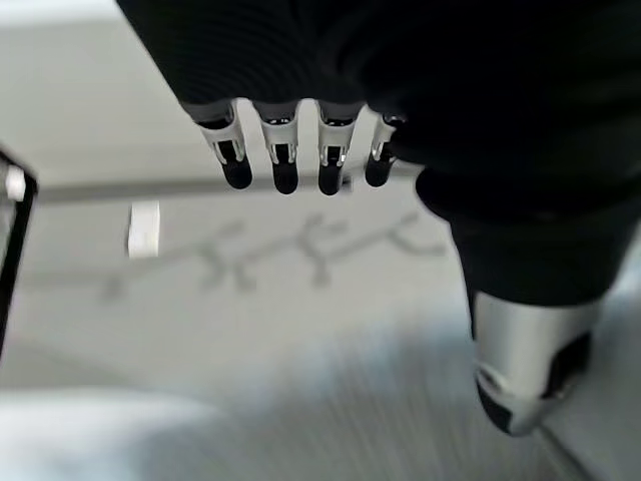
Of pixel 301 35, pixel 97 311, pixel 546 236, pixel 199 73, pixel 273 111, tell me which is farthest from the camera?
pixel 97 311

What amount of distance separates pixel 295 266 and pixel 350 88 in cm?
58.4

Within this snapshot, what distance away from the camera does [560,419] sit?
0.538 ft

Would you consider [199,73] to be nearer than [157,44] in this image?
No

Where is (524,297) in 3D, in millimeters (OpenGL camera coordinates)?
(79, -15, -126)

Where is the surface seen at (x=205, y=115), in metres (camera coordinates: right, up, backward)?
(-0.061, 0.072, -0.159)

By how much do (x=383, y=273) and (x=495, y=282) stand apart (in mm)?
528

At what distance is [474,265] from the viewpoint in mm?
125

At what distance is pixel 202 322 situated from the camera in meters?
0.588

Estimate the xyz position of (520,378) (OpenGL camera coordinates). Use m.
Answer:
(0.091, -0.057, -0.149)

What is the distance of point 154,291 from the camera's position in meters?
0.609

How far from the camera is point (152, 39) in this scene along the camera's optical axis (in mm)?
70

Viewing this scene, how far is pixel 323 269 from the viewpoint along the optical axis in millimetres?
650

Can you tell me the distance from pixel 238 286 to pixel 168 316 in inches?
5.38

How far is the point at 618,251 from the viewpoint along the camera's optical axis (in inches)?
4.18

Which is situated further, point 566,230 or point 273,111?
point 273,111

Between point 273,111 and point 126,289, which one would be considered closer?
point 273,111

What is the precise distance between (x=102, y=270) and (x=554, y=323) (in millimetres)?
729

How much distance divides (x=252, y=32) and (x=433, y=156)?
5.7 centimetres

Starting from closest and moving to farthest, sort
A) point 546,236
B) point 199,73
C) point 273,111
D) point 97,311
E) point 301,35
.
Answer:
1. point 301,35
2. point 546,236
3. point 199,73
4. point 273,111
5. point 97,311

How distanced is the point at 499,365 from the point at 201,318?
546mm

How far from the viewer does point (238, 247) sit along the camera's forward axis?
660mm

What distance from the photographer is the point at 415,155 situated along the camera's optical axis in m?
0.074
